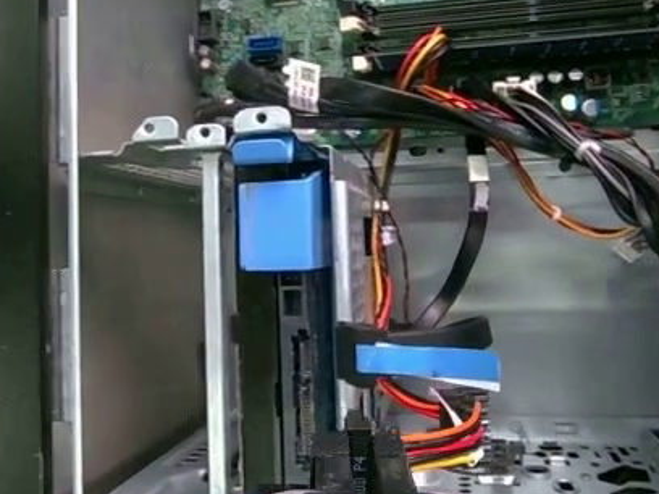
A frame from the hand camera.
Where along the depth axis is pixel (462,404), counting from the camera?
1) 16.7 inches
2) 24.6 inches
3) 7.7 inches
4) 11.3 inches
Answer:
3
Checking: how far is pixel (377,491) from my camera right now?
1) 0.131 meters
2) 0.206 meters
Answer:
1
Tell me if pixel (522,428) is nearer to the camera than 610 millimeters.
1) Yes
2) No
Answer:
1
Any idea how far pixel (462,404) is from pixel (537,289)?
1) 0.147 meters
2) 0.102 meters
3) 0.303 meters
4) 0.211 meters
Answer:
1
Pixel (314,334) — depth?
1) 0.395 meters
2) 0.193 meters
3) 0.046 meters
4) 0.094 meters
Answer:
2
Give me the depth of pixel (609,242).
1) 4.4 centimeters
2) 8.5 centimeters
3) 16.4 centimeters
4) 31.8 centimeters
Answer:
4
